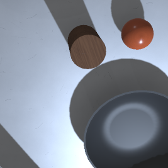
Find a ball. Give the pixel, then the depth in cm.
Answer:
(137,33), 39.0 cm

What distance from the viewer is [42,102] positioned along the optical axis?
45.9 centimetres

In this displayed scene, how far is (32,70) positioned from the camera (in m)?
0.438

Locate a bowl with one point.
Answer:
(137, 136)

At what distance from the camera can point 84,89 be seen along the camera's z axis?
45.8 cm

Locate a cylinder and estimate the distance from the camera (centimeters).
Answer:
(86, 47), 36.8 centimeters

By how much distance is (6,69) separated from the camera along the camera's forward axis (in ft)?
1.421

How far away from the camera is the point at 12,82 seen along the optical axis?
44.2cm
